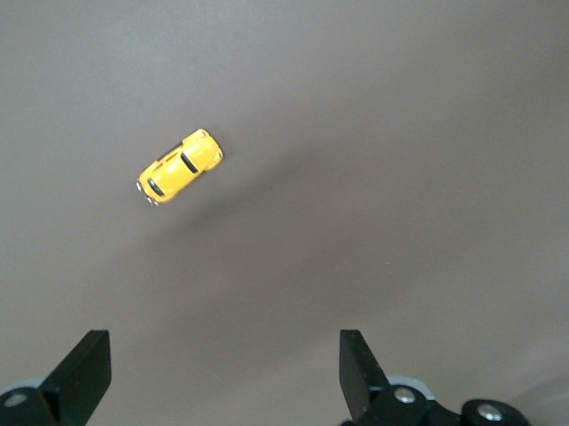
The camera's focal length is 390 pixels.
Q1. In this image, is the car at 179,166 narrower than 4 inches? (Y/N)
A1. Y.

Q2. Compute the real length of the car at 179,166.
A2. 4.3 inches.

